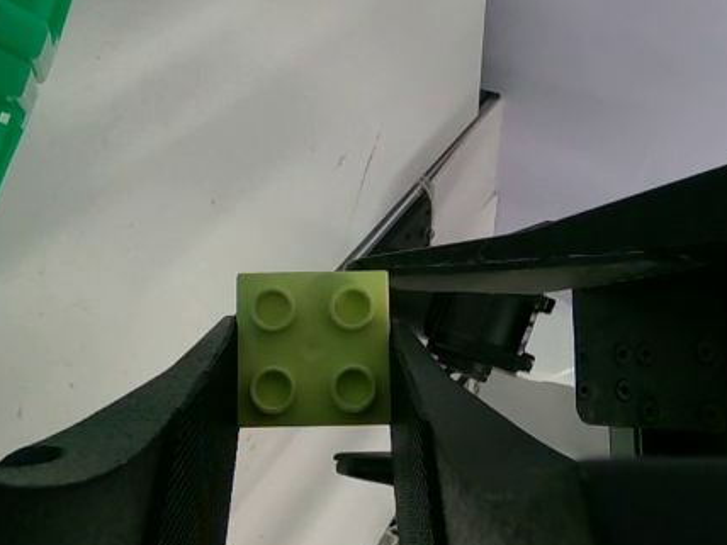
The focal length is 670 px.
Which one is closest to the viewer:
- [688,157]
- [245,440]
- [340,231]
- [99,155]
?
[99,155]

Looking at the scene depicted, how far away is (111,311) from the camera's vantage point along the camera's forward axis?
329 millimetres

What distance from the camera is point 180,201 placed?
1.145ft

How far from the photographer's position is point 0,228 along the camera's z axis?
0.259 meters

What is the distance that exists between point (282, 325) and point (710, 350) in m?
0.105

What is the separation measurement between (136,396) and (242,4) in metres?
0.291

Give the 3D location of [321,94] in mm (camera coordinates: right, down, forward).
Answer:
(-28, -118, 436)

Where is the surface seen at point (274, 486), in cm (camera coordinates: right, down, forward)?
(-7.7, 18.3, 57.3)

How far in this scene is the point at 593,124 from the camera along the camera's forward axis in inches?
27.82

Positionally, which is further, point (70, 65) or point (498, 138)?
point (498, 138)

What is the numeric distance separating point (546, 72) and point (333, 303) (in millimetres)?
633

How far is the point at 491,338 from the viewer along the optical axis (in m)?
0.509

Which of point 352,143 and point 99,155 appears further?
point 352,143

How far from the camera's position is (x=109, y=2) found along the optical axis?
26.9 centimetres

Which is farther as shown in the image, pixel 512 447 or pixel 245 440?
pixel 245 440

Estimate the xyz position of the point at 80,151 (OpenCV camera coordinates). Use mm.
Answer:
(-122, -52, 281)

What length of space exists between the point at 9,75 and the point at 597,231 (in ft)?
0.479

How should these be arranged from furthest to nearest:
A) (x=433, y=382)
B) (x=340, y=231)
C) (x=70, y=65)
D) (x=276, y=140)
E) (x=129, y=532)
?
(x=340, y=231) → (x=276, y=140) → (x=70, y=65) → (x=433, y=382) → (x=129, y=532)

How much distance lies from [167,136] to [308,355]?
226mm

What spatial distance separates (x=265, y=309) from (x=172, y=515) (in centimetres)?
5.5

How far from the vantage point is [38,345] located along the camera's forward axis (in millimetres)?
295

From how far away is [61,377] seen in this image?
1.029ft

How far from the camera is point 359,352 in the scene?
0.135m
